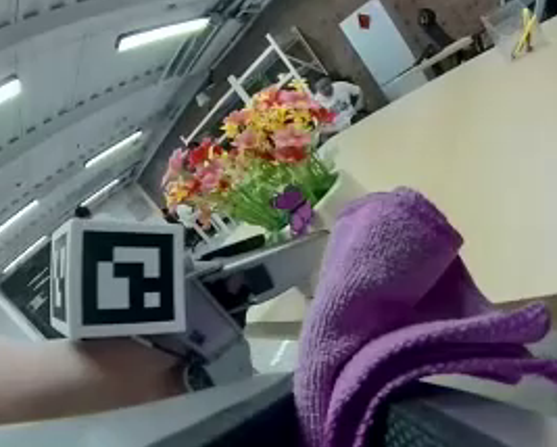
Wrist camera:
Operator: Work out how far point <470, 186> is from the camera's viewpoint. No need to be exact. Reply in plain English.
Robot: From the lens, point <470, 186> is about 30 centimetres away.
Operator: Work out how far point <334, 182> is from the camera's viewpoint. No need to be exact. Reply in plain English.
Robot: From the lens, point <334, 182> is about 28 centimetres away.
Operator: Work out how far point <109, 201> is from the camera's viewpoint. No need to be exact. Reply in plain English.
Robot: From the lens, point <109, 201> is about 606 centimetres away.
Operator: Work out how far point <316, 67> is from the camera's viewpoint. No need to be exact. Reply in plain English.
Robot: From the lens, point <316, 67> is about 432 centimetres away.
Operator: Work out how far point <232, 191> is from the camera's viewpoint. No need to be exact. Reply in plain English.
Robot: From the lens, point <232, 191> is about 28 centimetres away.
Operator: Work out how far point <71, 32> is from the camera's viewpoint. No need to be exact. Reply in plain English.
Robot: From the lens, point <71, 32> is about 248 centimetres away.
